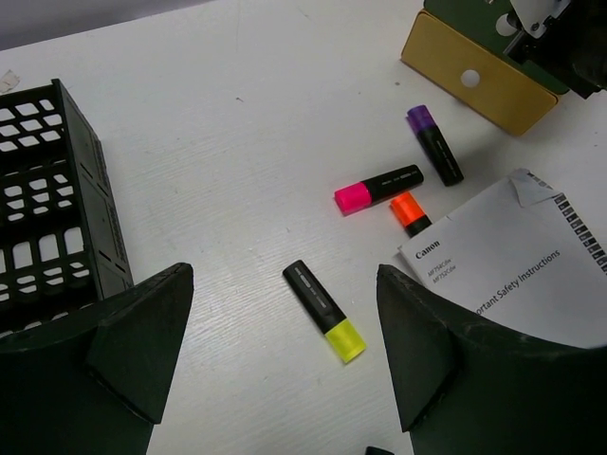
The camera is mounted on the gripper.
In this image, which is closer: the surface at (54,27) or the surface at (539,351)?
surface at (539,351)

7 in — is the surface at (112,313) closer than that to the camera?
Yep

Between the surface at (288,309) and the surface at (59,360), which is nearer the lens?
surface at (59,360)

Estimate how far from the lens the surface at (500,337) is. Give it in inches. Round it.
3

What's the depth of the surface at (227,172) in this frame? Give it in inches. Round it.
16

